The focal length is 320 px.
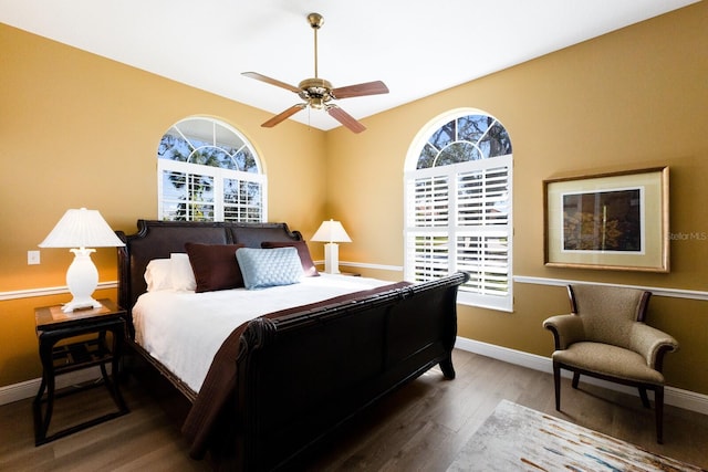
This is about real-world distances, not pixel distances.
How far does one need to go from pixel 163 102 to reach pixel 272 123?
1.34m

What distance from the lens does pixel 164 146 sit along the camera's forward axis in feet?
11.0

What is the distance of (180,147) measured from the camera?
347 centimetres

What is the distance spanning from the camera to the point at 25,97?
2516 mm

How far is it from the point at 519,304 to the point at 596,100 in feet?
6.30

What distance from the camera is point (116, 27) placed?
2479 mm

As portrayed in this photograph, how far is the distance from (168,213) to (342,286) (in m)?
2.07

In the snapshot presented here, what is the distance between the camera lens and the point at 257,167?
13.7 feet

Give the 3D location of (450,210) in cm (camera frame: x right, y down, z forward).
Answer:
(110, -29, 360)

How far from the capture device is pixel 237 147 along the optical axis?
157 inches

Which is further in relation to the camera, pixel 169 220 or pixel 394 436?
pixel 169 220

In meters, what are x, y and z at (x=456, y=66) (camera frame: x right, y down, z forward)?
(1.00, -1.66, 3.08)

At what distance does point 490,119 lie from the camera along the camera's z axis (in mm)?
3393

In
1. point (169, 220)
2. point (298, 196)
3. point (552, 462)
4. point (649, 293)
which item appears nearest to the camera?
point (552, 462)

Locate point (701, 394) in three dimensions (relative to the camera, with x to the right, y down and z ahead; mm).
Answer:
(2508, 1141, 2273)

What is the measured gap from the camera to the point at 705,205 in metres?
2.24

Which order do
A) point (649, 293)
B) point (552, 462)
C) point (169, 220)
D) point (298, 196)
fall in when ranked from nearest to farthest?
point (552, 462), point (649, 293), point (169, 220), point (298, 196)

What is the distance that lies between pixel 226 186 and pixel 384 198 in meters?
2.00

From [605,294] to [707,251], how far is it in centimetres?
68

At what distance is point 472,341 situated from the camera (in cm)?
343

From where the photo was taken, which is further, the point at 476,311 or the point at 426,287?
the point at 476,311

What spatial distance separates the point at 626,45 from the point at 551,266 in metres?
1.88

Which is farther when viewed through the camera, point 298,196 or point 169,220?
point 298,196
